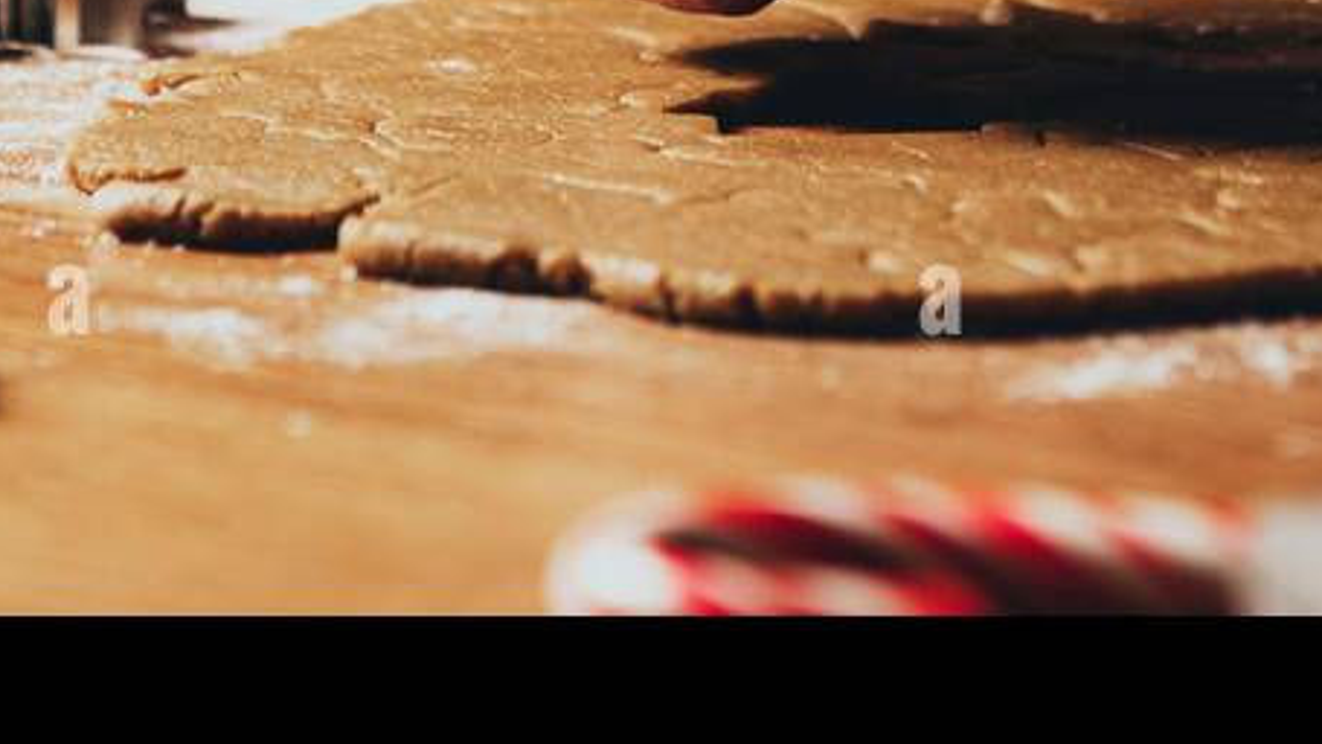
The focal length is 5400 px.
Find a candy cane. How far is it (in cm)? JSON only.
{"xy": [902, 550], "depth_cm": 78.9}
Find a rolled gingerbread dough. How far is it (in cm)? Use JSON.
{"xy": [1035, 135], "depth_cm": 101.1}
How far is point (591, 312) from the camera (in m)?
0.923
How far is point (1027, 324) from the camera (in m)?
0.917
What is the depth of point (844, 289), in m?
0.914
